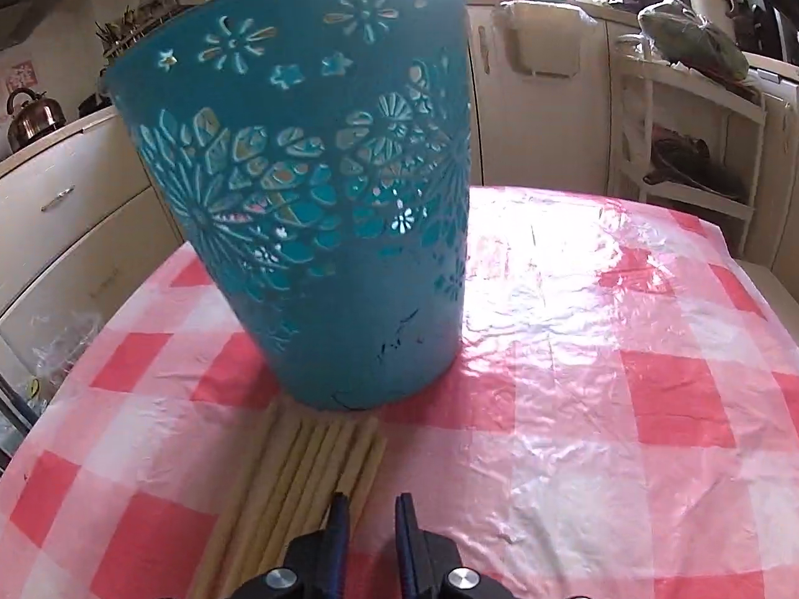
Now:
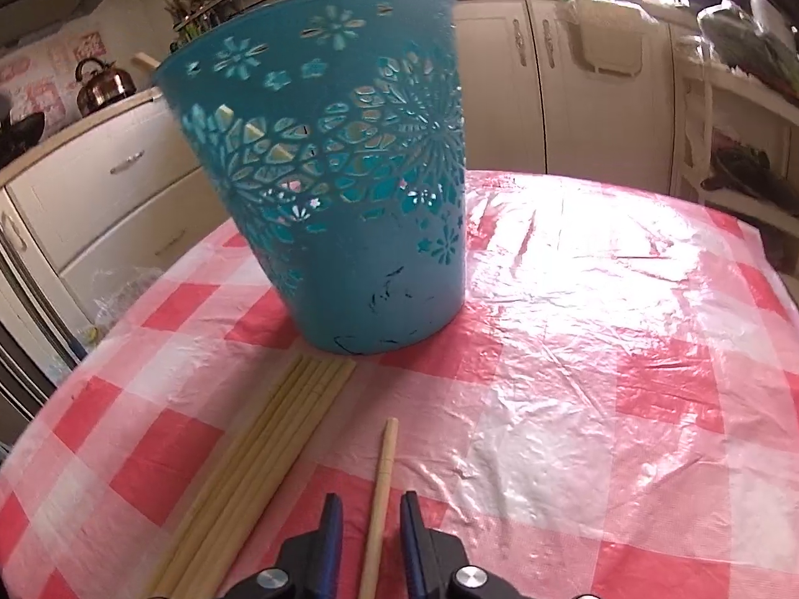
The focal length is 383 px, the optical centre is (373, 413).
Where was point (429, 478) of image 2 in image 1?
[474, 548]
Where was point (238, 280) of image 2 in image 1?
[193, 327]
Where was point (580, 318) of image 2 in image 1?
[583, 346]
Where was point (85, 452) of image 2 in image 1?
[52, 547]
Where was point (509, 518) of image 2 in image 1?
[566, 576]
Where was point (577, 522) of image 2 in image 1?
[630, 566]
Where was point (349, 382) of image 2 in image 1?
[356, 444]
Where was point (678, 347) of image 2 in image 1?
[679, 365]
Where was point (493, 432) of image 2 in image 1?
[529, 486]
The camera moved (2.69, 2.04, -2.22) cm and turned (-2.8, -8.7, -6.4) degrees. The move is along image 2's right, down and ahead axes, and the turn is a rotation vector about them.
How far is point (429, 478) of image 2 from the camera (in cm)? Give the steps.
In image 1: (474, 548)
Lens distortion: too large to triangulate
Depth by eye ~ 13.8 cm
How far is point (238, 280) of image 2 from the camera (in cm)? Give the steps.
In image 1: (193, 327)
Lens distortion: too large to triangulate
Depth by eye ~ 27.2 cm
